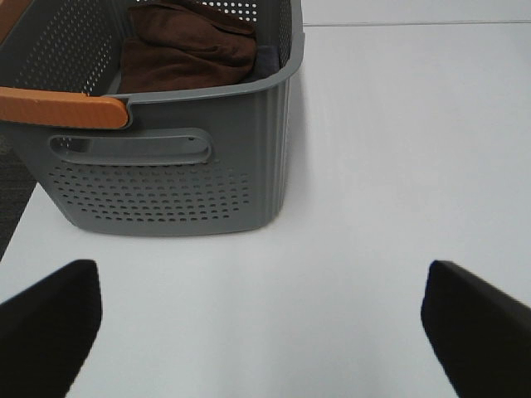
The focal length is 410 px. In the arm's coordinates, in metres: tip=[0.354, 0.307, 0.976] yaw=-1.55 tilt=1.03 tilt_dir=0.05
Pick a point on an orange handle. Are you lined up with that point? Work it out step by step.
Orange handle: pixel (62, 109)
Going straight down, the gripper lands: below the image
Offset right in the image ≈ -0.128 m
Offset up in the image ≈ 0.146 m
Image right, in the arm's axes = (cos(yaw), sin(yaw)) = (cos(-1.55), sin(-1.55)) = (0.021, -1.000)
Image up, in the arm's axes = (-sin(yaw), cos(yaw)) = (1.000, 0.021)
Move = offset right × image right + offset up × image up = -0.128 × (0.021, -1.000) + 0.146 × (1.000, 0.021) = (0.143, 0.131) m
Goal = tip + move = (0.354, 0.307) + (0.143, 0.131) = (0.497, 0.438) m
Length of the move = √(0.143² + 0.131²) = 0.194 m
Lined up (within 0.02 m)? 0.194 ≥ 0.02, so no
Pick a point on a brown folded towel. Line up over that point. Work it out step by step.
Brown folded towel: pixel (187, 50)
Going straight down, the gripper lands: below the image
Offset right in the image ≈ -0.101 m
Offset up in the image ≈ 0.394 m
Image right, in the arm's axes = (cos(yaw), sin(yaw)) = (cos(-1.55), sin(-1.55)) = (0.021, -1.000)
Image up, in the arm's axes = (-sin(yaw), cos(yaw)) = (1.000, 0.021)
Move = offset right × image right + offset up × image up = -0.101 × (0.021, -1.000) + 0.394 × (1.000, 0.021) = (0.392, 0.109) m
Goal = tip + move = (0.354, 0.307) + (0.392, 0.109) = (0.746, 0.416) m
Length of the move = √(0.392² + 0.109²) = 0.407 m
Lined up before the move (within 0.02 m)? 0.407 ≥ 0.02, so no
